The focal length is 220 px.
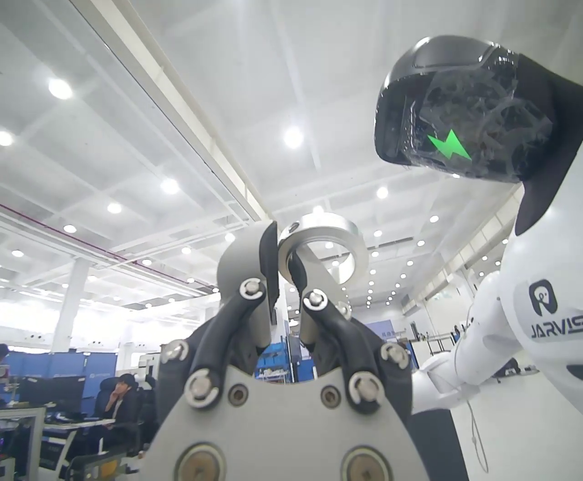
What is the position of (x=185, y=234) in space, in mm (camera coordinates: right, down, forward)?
(-3079, -273, 6732)

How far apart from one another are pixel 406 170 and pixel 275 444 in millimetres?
6697

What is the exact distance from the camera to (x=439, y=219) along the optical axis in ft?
23.27

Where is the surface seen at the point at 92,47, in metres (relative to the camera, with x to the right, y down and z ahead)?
(-3.072, -3.133, 3.085)

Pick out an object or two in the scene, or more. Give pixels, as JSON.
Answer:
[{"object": "large silver metal ring", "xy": [326, 227]}]

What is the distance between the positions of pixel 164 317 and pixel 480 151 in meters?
9.52

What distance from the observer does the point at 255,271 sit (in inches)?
3.92

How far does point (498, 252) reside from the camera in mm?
6704

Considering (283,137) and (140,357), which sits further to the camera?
(283,137)

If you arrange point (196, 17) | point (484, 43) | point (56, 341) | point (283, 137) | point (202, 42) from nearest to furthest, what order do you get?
point (484, 43) < point (196, 17) < point (202, 42) < point (283, 137) < point (56, 341)

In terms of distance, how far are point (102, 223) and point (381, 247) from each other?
9.17 meters

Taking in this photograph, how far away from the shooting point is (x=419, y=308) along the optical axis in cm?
798.8

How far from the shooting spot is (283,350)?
6.38 metres

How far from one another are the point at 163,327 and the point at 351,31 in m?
9.57

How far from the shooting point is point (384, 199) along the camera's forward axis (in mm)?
6393

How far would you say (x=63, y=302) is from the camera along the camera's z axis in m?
6.02

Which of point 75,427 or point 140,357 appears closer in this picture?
point 75,427

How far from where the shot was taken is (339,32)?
3.36 meters
